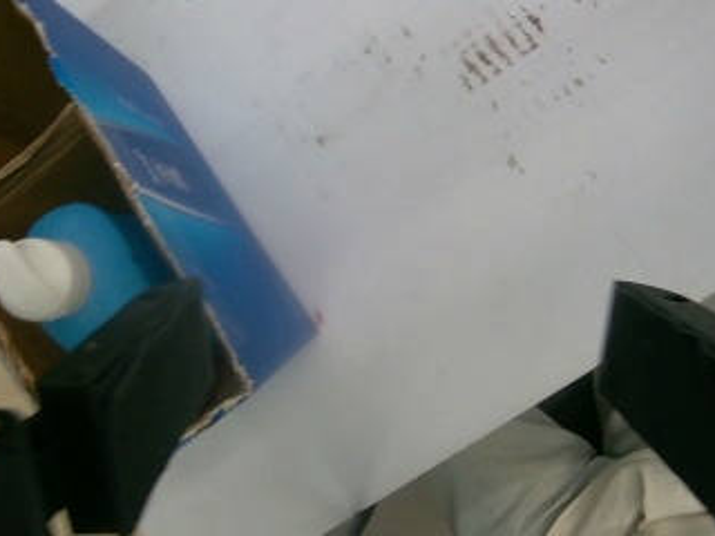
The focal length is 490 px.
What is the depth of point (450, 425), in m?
0.372
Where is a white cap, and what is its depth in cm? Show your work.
Position in the image: (32, 278)
Edge pixels: (35, 237), (35, 322)
Size in pixels = 322 - 237 = 85 px
Actual size ≈ 3.3 cm
Distance from the camera = focal length * actual size / size in pixels = 490 * 3.3 / 85 = 19.0 cm
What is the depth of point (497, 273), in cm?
36.4
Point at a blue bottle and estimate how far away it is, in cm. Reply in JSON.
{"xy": [92, 269], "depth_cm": 20.7}
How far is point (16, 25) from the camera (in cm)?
27.7
